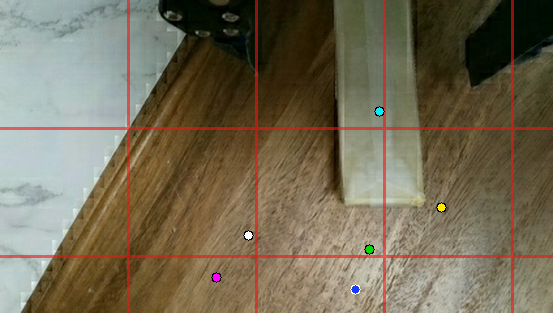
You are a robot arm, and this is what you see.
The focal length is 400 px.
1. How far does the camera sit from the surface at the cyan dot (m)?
about 0.166 metres
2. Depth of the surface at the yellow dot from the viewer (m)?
about 0.190 metres
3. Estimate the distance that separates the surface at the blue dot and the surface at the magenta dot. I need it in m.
about 0.068 metres
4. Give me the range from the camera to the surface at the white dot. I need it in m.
about 0.201 metres
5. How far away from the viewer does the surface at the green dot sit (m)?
about 0.193 metres
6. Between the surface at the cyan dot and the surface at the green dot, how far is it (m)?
about 0.069 metres
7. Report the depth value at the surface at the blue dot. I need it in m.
about 0.191 metres
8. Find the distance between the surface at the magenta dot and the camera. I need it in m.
about 0.200 metres
